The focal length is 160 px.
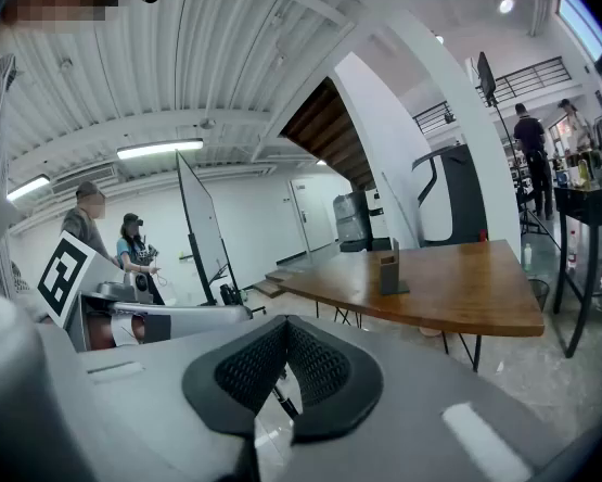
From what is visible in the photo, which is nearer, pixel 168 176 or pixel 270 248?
pixel 168 176

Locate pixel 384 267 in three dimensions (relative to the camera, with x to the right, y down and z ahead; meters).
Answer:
(0.255, 0.082, 0.476)

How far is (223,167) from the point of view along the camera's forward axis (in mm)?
2852

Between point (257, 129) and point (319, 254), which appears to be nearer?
point (257, 129)

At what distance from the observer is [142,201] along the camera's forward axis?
239.6cm

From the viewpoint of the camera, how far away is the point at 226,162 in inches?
121.67

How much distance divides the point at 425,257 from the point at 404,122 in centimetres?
302.7

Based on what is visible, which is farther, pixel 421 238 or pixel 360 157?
pixel 360 157

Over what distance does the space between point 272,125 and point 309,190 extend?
7.705 ft

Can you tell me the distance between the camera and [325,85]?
161.3 centimetres

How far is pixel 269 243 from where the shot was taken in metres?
3.698

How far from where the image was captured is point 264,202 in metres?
3.688

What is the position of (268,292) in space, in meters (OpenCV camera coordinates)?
(-0.546, 0.886, 2.711)

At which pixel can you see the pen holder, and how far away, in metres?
[391, 274], 0.472 metres

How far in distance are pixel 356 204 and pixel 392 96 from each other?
240.8cm

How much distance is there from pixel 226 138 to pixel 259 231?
203.3 centimetres

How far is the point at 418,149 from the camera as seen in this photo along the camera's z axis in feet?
7.801

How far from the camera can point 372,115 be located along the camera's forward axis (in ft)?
4.954
